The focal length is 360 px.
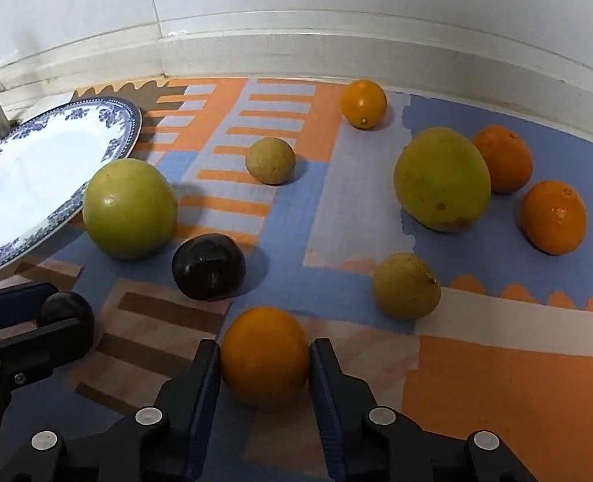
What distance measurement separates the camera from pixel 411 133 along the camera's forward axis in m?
0.23

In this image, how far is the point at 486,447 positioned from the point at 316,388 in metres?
0.05

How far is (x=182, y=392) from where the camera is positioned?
0.09m

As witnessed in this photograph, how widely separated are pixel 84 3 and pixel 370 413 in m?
0.44

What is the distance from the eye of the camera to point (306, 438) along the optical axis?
11.2 cm

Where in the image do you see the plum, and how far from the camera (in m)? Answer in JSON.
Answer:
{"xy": [66, 308], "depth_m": 0.125}

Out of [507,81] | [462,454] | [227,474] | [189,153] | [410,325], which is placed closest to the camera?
[462,454]

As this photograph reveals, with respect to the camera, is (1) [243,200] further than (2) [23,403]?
Yes

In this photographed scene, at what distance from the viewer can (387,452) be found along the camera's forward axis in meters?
0.07

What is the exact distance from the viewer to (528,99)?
257mm

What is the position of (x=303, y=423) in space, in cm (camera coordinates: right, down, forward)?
(0.4, 6.5, 11.6)

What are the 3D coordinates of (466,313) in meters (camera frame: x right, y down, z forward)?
(0.075, 0.031, 0.142)

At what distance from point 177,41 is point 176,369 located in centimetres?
30.7

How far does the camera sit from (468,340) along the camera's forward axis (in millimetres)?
133

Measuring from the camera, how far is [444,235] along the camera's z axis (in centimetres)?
17.2

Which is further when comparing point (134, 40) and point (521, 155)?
point (134, 40)

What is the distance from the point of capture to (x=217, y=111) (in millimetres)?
265

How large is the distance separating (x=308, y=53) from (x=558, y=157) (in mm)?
227
